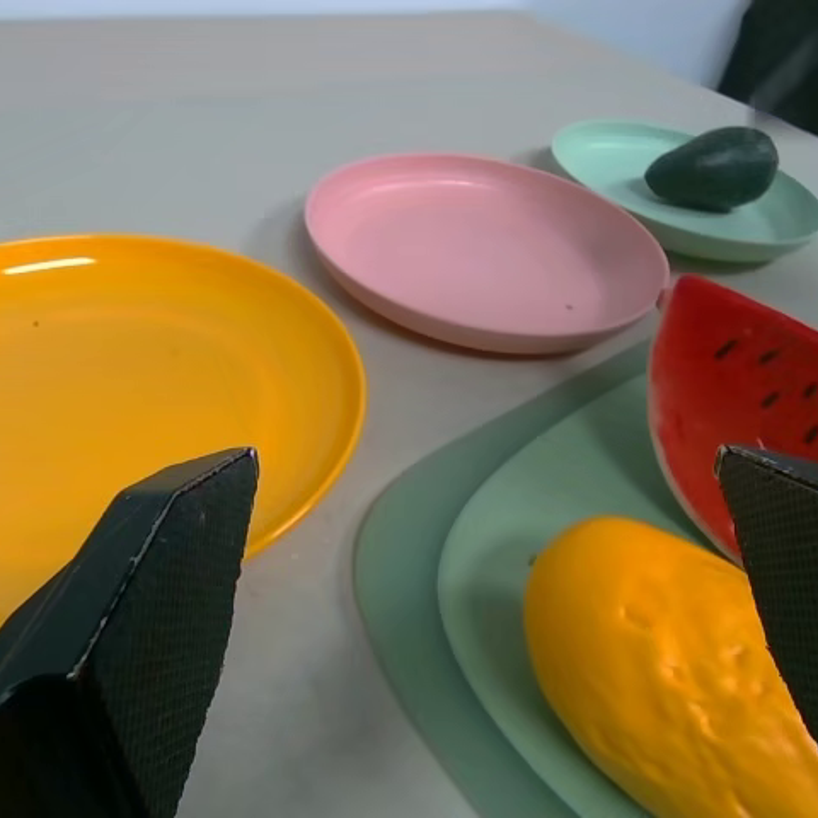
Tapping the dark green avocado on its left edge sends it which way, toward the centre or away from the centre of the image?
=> away from the centre
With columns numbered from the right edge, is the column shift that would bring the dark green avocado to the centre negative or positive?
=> positive
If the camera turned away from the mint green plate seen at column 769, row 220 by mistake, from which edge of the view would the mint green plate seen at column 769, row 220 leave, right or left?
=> right
